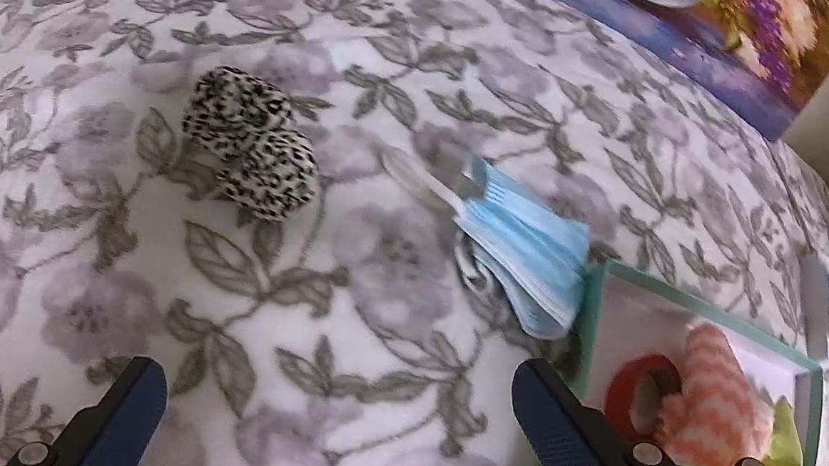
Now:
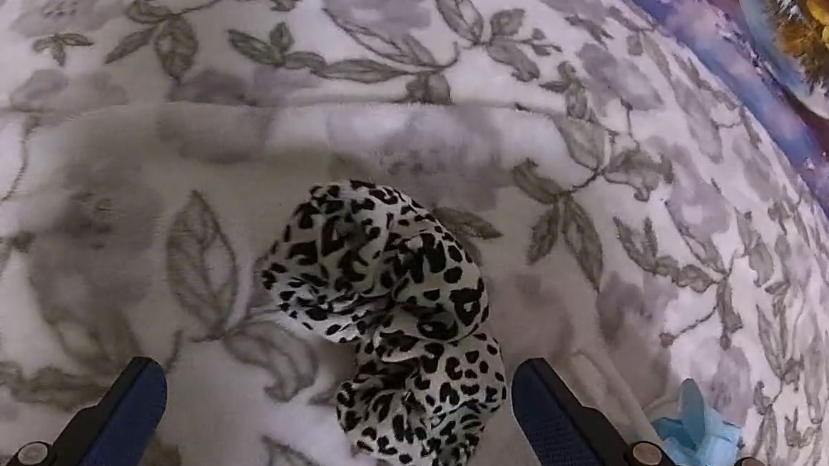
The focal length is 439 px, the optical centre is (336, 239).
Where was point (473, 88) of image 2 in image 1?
[319, 35]
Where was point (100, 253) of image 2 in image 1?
[99, 144]
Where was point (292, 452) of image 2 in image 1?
[201, 226]
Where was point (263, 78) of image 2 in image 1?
[190, 50]
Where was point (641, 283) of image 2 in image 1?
[455, 126]
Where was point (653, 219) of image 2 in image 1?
[467, 89]
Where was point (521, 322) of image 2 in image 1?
[346, 149]
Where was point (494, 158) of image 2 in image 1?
[330, 67]
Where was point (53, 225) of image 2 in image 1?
[72, 136]
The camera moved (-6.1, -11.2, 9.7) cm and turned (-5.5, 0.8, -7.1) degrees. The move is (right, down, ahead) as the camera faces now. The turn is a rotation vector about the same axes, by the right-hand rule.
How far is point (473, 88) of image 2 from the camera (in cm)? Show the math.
Match in image 1: (319, 35)
Lens distortion: too large to triangulate
Depth by eye ~ 19.3 cm
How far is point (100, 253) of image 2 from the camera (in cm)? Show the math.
Match in image 1: (99, 144)
Lens distortion: too large to triangulate
Depth by eye ~ 14.9 cm
